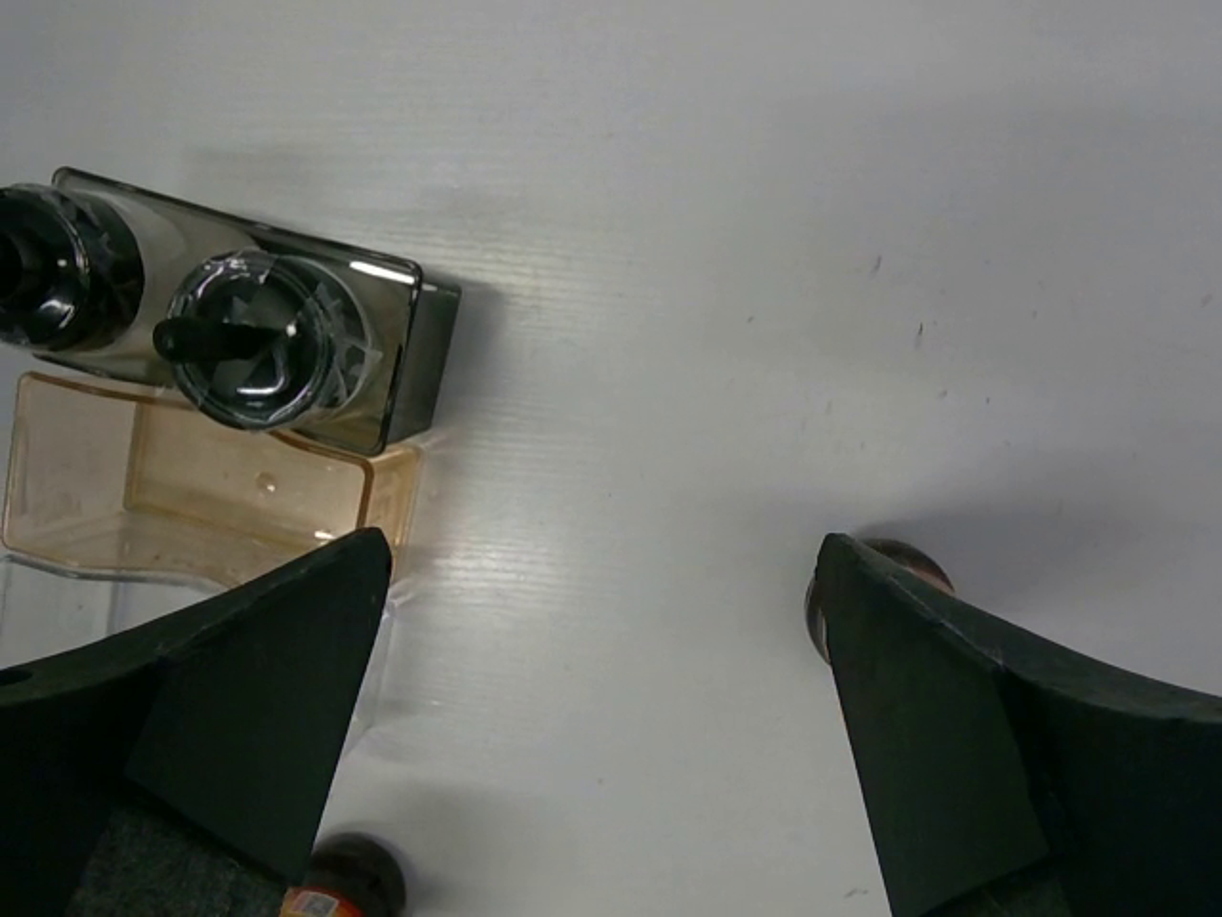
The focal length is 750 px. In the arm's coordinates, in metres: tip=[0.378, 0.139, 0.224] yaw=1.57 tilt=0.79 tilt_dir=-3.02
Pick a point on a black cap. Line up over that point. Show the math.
Black cap: pixel (69, 253)
Going straight down, the gripper lands at: (672, 453)
Gap right in the picture ≈ -0.198 m
Gap up in the picture ≈ 0.077 m
Picture right, in the arm's axes = (cos(yaw), sin(yaw)) = (cos(1.57), sin(1.57)) = (0.001, 1.000)
Picture up, in the arm's axes = (-sin(yaw), cos(yaw)) = (-1.000, 0.001)
Move = gap right · picture right + gap up · picture up = -0.198 · (0.001, 1.000) + 0.077 · (-1.000, 0.001) = (-0.077, -0.198) m
Target = tip + move = (0.378, 0.139) + (-0.077, -0.198) = (0.301, -0.059) m
Length of the move = √((-0.077)² + (-0.198)²) = 0.212 m
Already lined up (within 0.02 m)? 0.212 ≥ 0.02, so no
